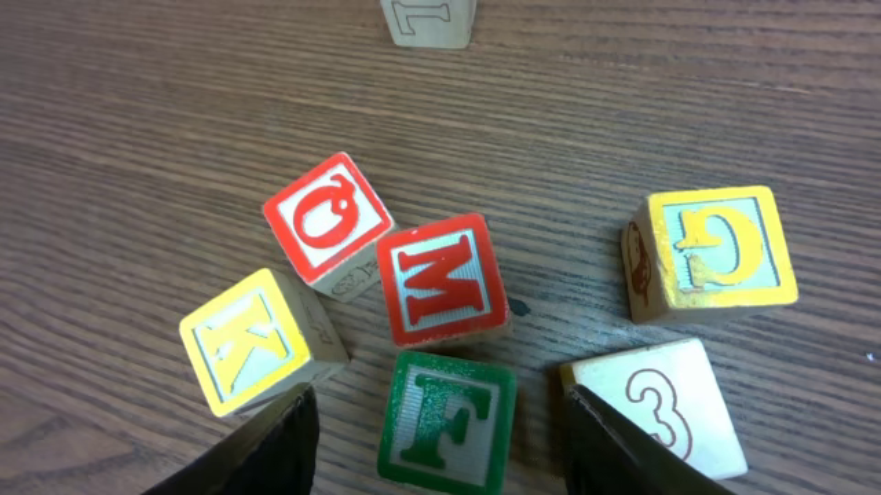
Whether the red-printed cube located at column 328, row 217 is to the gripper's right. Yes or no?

no

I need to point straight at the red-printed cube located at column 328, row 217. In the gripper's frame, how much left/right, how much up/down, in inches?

The sideways and vertical offset from the gripper's axis to the red-printed cube located at column 328, row 217 is 1.2 in left and 1.1 in up.

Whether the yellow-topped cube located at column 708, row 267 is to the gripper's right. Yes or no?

yes

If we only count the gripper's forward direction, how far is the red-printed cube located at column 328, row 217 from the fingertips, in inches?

Depth-wise, along the approach, the red-printed cube located at column 328, row 217 lies in front of the fingers by 1.7 in.

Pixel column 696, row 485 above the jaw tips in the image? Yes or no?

No.

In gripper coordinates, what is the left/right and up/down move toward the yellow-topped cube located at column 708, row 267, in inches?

The sideways and vertical offset from the gripper's axis to the yellow-topped cube located at column 708, row 267 is 2.5 in right and 0.9 in up.

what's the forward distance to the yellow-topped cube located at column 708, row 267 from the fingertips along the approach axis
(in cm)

Depth-wise, along the approach, the yellow-topped cube located at column 708, row 267 lies in front of the fingers by 2.3 cm.

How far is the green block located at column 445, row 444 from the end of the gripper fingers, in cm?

Measured at the fingertips, my distance to the green block located at column 445, row 444 is 1.4 cm.

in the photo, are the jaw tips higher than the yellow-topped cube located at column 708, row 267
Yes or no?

No.

